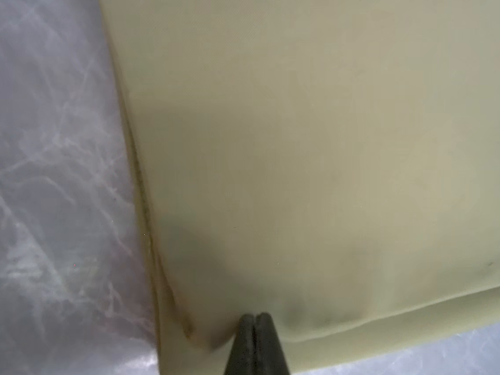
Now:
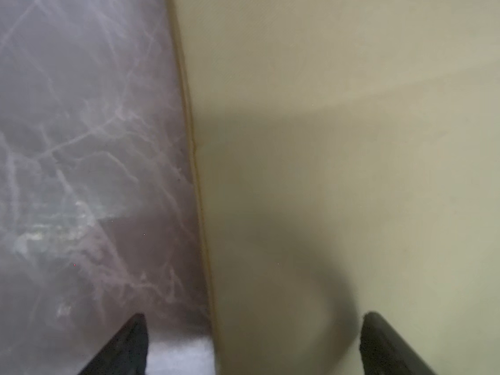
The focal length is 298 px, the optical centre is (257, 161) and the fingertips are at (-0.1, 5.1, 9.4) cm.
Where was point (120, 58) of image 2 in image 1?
[57, 92]
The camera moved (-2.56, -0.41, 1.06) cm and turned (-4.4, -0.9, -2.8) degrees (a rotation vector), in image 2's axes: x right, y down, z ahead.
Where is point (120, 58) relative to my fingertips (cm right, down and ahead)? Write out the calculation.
Same point in image 1: (57, 92)
Lens distortion: small
Corrected for the turn = (57, 92) rotated by (4.4, 0.9, 2.8) degrees = (64, 58)
Parallax in x = 64 - 120 = -56 px
Pixels from centre = 64 - 257 = -193 px
Depth = (focal length * move right - pixels from centre * move ahead) / parallax = (298 * (-2.56) - (-193) * 1.06) / (-56) = (-762.88 - (-204.58)) / (-56) = -558.3 / (-56) = 10.0 cm
Right of the camera: about -4.6 cm
Down from the camera: about -3.2 cm
Offset = (right, down, depth) - fingertips = (-4.6, -3.2, 10.0) - (-0.1, 5.1, 9.4) = (-4.5, -8.3, 0.6) cm
Would the fingertips close on that exact spot? no
